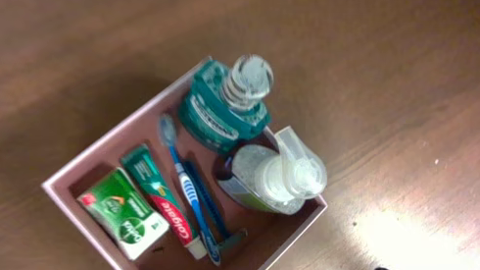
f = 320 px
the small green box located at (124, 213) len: 3.6 inches
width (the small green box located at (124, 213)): 2.0 inches
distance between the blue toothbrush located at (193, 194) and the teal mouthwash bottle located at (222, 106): 5.7 inches
